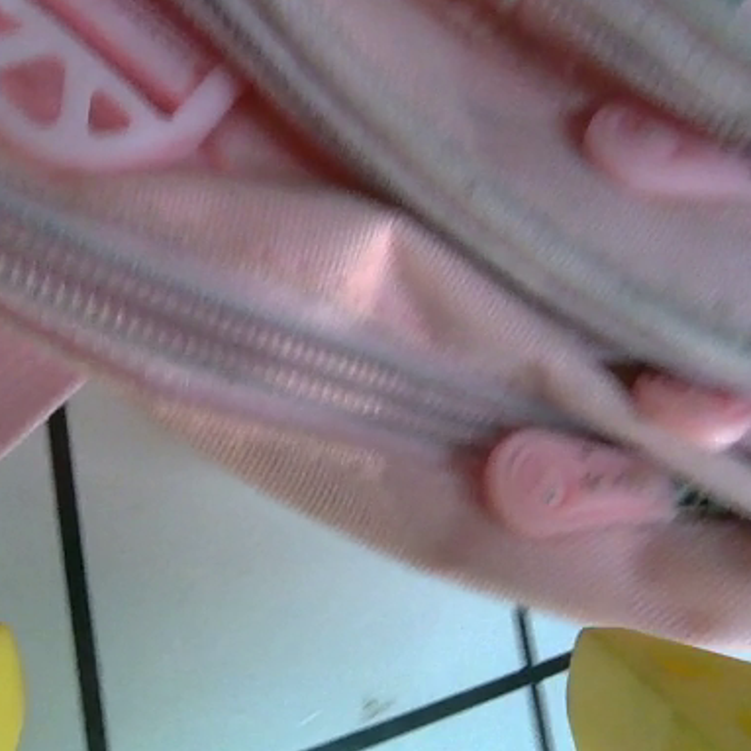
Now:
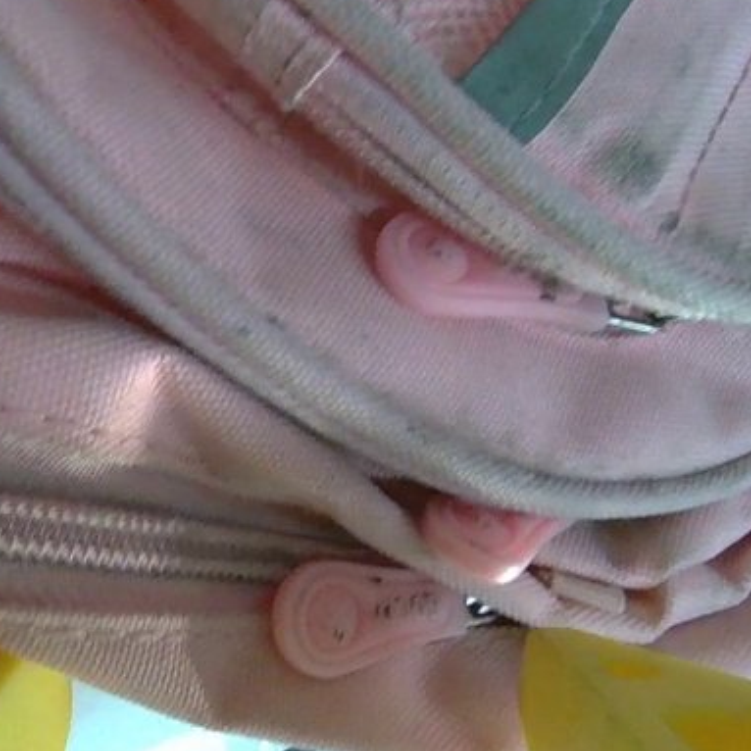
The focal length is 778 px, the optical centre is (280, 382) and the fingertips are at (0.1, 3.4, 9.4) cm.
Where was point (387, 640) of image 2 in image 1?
[593, 512]
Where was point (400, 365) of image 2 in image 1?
[613, 231]
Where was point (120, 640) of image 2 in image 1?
[349, 471]
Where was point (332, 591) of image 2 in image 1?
[541, 460]
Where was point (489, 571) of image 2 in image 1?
[702, 434]
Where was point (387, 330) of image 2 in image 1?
[598, 202]
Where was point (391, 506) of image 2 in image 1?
[601, 378]
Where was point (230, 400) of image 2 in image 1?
[451, 267]
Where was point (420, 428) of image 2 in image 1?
[634, 284]
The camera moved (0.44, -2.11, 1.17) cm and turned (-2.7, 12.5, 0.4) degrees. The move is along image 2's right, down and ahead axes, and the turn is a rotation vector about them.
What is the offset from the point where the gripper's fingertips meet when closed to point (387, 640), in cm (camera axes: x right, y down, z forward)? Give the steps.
In image 1: (593, 512)
Lens distortion: small
With the camera's turn undone = (593, 512) rotated by (2.7, -12.5, -0.4) degrees = (408, 466)
Shift in y = 466 − 640 = -174 px
Pixels from centre = 466 − 382 = 84 px
Depth = (focal length × move down − pixels from centre × move ahead) / shift = (778 × (-2.11) − 84 × 1.17) / (-174) = (-1641.58 − 98.28) / (-174) = -1739.86 / (-174) = 10.0 cm
Right of the camera = (x − centre x) × depth / focal length = (387 − 280) × 10.0 / 778 = 1.4 cm
Down from the camera = (y − centre y) × depth / focal length = (640 − 382) × 10.0 / 778 = 3.3 cm
Offset = (right, down, depth) − fingertips = (1.4, 3.3, 10.0) − (0.1, 3.4, 9.4) = (1.3, -0.1, 0.6) cm
Is that point where the fingertips would close? maybe
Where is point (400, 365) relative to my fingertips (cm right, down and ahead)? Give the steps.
In image 1: (613, 231)
Lens distortion: small
With the camera's turn undone = (613, 231) rotated by (2.7, -12.5, -0.4) degrees = (428, 202)
Shift in y = 202 − 365 = -163 px
Pixels from centre = 202 − 382 = -180 px
Depth = (focal length × move down − pixels from centre × move ahead) / shift = (778 × (-2.11) − (-180) × 1.17) / (-163) = (-1641.58 − (-210.6)) / (-163) = -1430.98 / (-163) = 8.8 cm
Right of the camera = (x − centre x) × depth / focal length = (400 − 280) × 8.8 / 778 = 1.4 cm
Down from the camera = (y − centre y) × depth / focal length = (365 − 382) × 8.8 / 778 = -0.2 cm
Offset = (right, down, depth) − fingertips = (1.4, -0.2, 8.8) − (0.1, 3.4, 9.4) = (1.3, -3.6, -0.6) cm
Is that point where the fingertips would close? no
